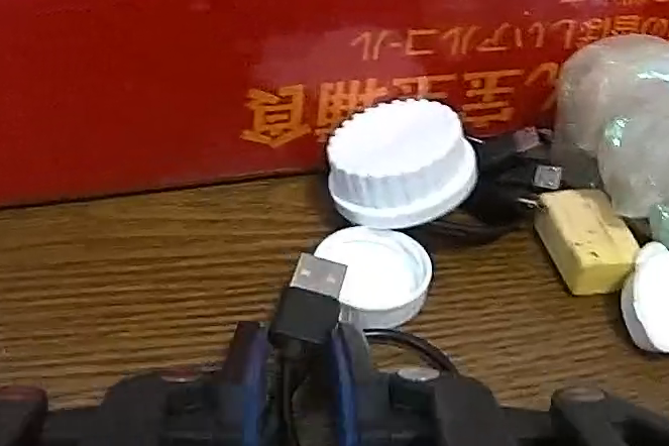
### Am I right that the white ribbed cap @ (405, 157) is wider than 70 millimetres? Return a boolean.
False

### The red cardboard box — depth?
199 millimetres

